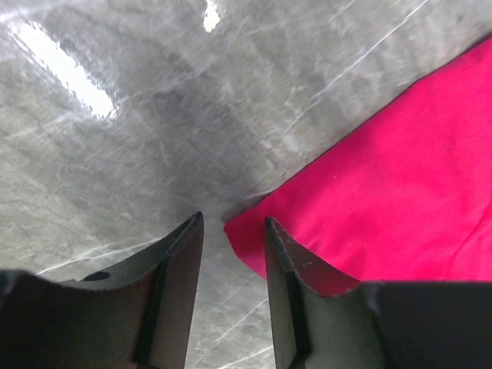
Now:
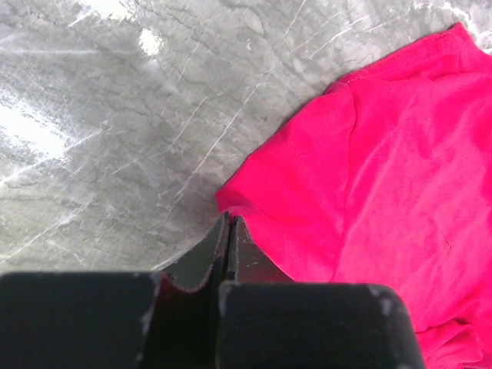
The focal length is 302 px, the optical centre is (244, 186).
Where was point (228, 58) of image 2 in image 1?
out of view
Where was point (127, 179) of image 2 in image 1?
[263, 50]
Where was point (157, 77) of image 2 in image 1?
out of view
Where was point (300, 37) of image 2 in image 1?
out of view
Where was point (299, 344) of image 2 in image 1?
on the gripper
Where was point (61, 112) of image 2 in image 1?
out of view
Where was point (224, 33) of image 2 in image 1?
out of view
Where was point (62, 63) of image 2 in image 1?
out of view
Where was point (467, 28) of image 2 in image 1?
out of view
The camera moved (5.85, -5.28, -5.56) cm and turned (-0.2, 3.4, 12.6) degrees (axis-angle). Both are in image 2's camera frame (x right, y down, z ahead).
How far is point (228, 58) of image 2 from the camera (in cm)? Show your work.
In image 1: out of view, so can't triangulate
Estimated depth ≈ 17.5 cm
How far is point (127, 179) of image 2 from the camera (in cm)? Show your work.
In image 1: (263, 50)
Lens distortion: small
Without the rotation = (263, 50) rotated by (0.2, -3.4, -12.6) degrees = (215, 50)
Shift in y = 50 − 179 = -129 px
Pixels from centre = 50 − 186 = -136 px
Depth = (focal length × move down − pixels from centre × move ahead) ÷ shift = (302 × (-5.28) − (-136) × (-5.56)) ÷ (-129) = (-1594.56 − 756.16) ÷ (-129) = -2350.72 ÷ (-129) = 18.2 cm
